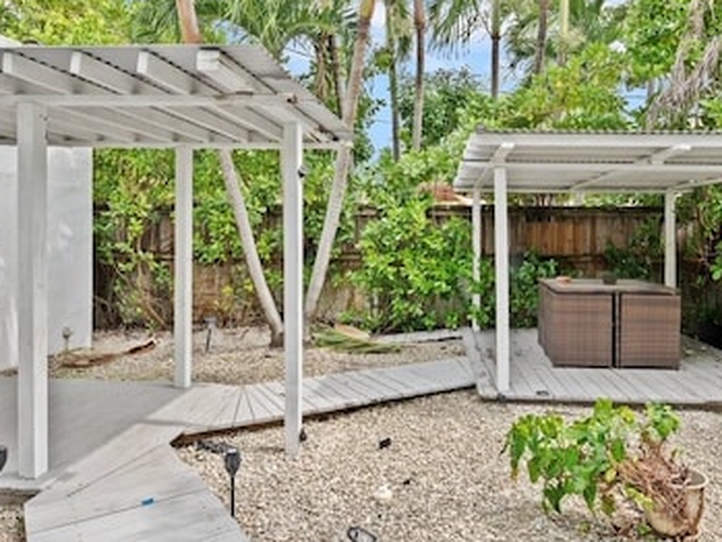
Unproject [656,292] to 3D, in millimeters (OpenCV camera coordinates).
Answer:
(2865, 206, 6416)

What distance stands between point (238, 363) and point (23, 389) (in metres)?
3.58

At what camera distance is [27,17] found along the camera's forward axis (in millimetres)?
11954

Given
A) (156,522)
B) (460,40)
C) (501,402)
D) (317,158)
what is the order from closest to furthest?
(156,522)
(501,402)
(317,158)
(460,40)

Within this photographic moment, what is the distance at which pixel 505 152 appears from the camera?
17.2ft

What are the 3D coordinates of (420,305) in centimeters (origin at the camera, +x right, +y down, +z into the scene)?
(82, 45, 906)

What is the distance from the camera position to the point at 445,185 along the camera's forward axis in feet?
31.0

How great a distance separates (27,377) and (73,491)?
26.4 inches

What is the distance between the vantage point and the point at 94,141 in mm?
6111

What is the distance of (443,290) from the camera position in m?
8.82

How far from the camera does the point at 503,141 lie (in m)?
4.98

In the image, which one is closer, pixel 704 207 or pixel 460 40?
pixel 704 207

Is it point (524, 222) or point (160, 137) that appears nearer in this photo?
point (160, 137)

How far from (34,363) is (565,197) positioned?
26.7ft

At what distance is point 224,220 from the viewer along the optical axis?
9357 millimetres

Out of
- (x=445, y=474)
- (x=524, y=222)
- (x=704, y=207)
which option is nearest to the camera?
(x=445, y=474)

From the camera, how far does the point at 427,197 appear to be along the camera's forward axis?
898 centimetres

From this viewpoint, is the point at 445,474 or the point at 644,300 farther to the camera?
the point at 644,300

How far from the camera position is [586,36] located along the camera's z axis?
16.1 meters

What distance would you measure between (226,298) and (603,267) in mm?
5195

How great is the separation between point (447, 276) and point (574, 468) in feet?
18.4

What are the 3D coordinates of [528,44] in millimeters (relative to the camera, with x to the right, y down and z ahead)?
(5007, -6753, 19655)

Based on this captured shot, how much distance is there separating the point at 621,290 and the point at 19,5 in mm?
11640
